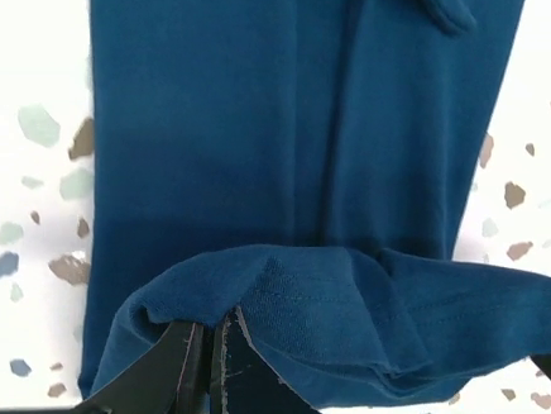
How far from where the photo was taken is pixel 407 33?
243mm

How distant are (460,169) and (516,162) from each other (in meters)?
0.051

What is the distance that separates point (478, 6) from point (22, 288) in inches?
10.05

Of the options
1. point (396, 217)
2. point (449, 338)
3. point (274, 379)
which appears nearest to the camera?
point (274, 379)

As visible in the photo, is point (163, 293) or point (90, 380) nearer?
point (163, 293)

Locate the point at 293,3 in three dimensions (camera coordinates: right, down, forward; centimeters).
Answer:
(0.8, -8.9, 22.1)

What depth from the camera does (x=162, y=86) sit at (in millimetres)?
206

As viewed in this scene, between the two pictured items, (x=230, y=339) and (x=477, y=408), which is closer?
(x=230, y=339)

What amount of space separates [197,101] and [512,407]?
314 millimetres

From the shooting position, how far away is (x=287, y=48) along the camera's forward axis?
0.720ft

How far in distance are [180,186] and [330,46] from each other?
9.5 cm

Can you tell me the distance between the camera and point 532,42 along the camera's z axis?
0.944ft

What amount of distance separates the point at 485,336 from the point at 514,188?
0.485 feet

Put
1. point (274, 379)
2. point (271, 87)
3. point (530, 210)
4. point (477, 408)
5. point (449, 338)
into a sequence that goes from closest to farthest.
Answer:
point (274, 379)
point (449, 338)
point (271, 87)
point (530, 210)
point (477, 408)

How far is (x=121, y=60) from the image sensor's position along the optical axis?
0.198 metres

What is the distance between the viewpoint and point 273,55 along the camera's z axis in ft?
0.715

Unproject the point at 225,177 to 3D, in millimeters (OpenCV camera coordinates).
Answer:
(-23, -13, 224)

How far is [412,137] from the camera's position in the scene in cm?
25.7

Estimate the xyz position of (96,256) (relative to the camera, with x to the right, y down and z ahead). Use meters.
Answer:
(-0.079, 0.022, 0.211)

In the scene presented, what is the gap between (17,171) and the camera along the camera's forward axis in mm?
194

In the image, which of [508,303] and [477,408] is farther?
[477,408]

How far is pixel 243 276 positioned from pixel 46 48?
4.88 inches

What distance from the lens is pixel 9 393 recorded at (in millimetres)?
211
